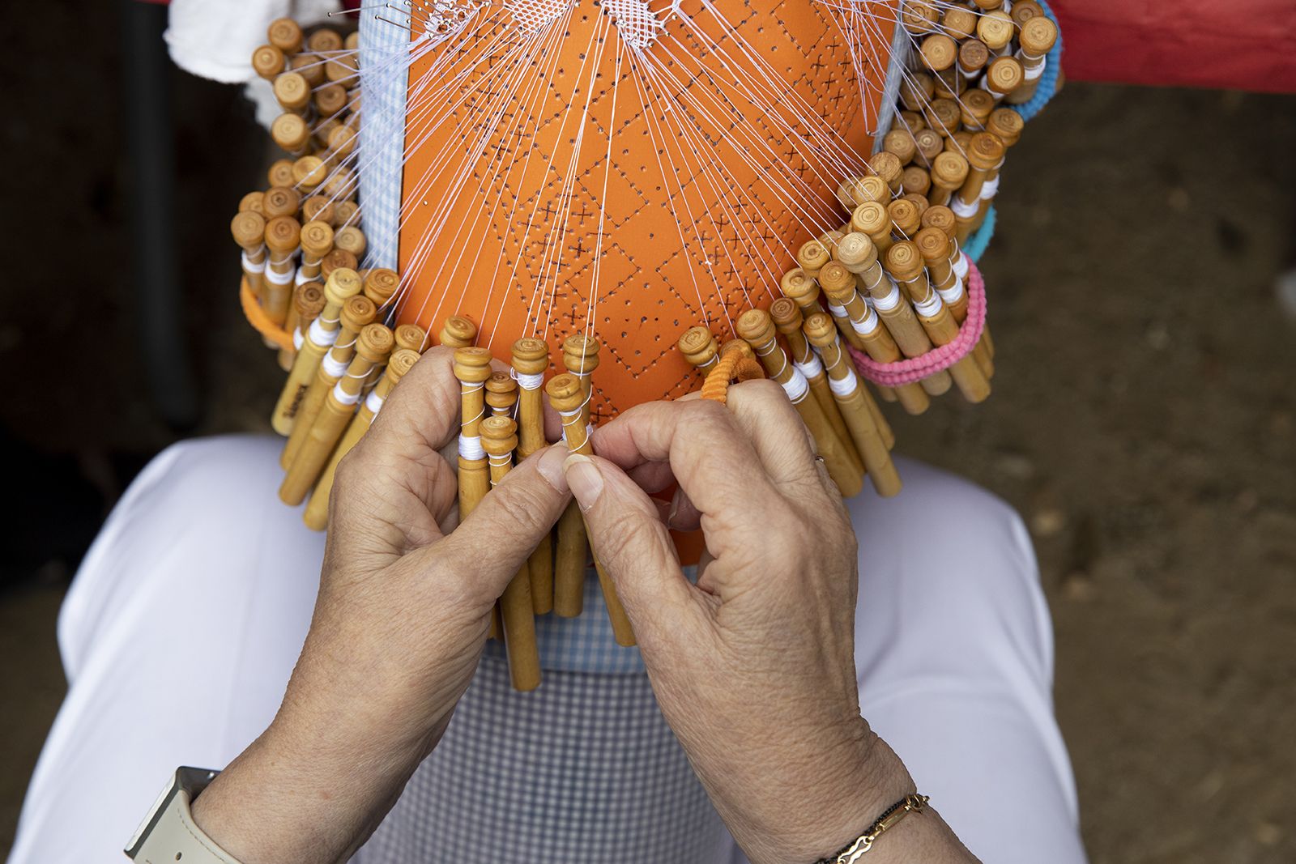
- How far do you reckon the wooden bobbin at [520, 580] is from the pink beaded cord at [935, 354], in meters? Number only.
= 0.173
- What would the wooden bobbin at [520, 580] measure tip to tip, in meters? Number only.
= 0.097
